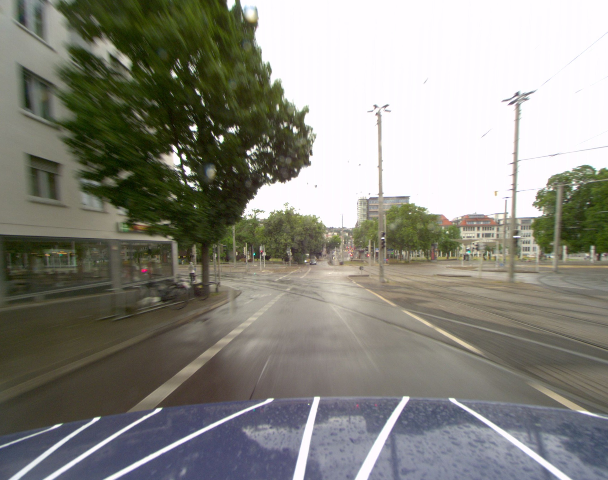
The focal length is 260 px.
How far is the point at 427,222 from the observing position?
2551 inches

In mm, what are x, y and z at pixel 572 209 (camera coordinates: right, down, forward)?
(63118, -7126, 59491)

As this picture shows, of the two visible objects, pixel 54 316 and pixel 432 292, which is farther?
pixel 432 292

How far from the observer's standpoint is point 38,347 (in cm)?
523

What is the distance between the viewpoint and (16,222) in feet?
32.9

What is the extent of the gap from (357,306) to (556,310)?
18.9ft

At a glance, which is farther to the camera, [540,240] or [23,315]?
[540,240]

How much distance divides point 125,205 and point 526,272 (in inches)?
1529

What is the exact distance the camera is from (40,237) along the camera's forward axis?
35.1 feet

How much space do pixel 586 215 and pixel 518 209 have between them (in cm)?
6616

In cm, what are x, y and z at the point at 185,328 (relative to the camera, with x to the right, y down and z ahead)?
(-322, 243, 719)

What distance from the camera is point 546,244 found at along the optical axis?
62.4m

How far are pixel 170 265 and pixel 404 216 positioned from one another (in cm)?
5771

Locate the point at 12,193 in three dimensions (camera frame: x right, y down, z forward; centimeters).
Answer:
(-1016, -157, 998)

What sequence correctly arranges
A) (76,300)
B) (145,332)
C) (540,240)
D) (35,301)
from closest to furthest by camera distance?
(145,332), (35,301), (76,300), (540,240)

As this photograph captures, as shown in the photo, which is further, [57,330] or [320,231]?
[320,231]

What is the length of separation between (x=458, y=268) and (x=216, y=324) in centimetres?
4131

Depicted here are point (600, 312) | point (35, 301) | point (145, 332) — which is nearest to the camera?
point (145, 332)

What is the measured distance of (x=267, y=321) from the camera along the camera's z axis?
748 centimetres

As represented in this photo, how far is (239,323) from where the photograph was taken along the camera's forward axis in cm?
741

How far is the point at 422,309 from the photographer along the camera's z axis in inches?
309

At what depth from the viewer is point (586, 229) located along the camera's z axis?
196ft

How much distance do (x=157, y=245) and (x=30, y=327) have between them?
1198 cm
